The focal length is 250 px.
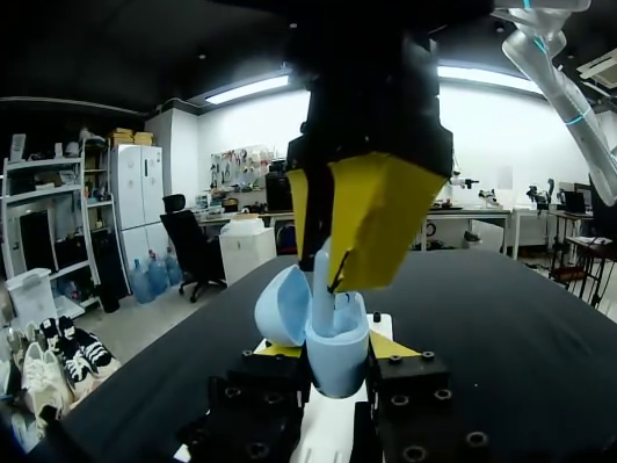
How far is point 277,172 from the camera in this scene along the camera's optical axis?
2792mm

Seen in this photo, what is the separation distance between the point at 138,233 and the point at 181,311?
1359mm

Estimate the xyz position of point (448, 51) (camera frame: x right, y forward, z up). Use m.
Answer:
(1.548, 1.962, 2.186)

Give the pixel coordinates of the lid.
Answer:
[282, 303]

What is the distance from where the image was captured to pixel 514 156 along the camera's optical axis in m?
2.258

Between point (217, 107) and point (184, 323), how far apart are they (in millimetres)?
4031

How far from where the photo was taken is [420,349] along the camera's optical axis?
0.239 m

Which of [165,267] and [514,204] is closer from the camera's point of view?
[514,204]

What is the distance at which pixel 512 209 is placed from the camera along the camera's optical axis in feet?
6.442

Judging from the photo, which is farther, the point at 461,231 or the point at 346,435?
the point at 461,231

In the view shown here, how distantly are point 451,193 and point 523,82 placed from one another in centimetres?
207.1

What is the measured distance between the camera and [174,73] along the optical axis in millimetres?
2841

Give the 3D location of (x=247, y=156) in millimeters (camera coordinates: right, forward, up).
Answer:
(-903, 3375, 1088)

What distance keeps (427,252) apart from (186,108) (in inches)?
161.99

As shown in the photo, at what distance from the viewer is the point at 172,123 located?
3045 mm

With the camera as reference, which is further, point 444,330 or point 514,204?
point 514,204

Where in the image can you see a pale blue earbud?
(321, 288)

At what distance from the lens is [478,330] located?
0.246m

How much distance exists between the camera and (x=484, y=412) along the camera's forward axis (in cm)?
12.3
